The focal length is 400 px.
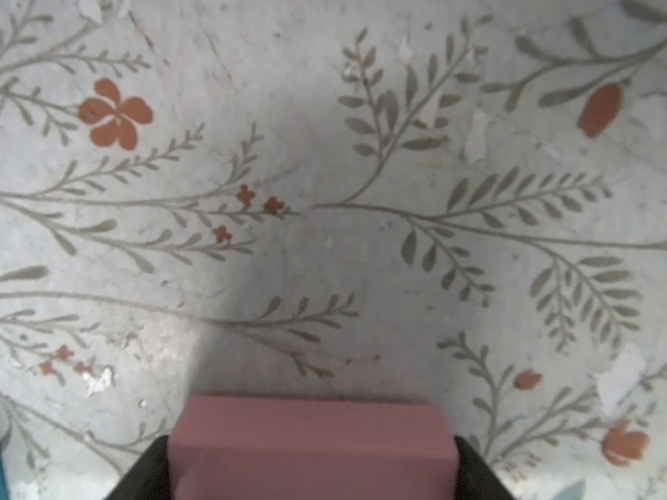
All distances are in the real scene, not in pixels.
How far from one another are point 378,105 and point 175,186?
1.84 inches

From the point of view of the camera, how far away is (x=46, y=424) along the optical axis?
100 mm

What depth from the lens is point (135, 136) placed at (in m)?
0.082

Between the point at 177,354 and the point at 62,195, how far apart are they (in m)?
0.043

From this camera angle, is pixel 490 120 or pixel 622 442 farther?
pixel 622 442

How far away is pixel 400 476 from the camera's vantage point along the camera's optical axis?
8.4 cm

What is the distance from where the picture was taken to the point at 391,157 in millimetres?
86

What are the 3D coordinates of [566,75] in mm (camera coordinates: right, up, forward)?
(48, 34, 84)

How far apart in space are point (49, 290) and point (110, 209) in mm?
25

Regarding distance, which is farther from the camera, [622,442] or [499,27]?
[622,442]

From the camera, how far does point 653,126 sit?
0.087 m

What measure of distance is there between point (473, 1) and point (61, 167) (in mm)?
92

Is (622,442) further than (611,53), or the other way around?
(622,442)

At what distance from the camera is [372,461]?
0.084 meters

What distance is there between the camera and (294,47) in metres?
0.079

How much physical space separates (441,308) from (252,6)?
0.243 ft

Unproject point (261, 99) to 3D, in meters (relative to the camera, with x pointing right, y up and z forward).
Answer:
(-0.015, 0.030, 0.082)

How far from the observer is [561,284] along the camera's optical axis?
96 mm

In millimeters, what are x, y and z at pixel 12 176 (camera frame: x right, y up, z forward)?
(-70, 15, 83)

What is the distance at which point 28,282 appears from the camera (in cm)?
9.0
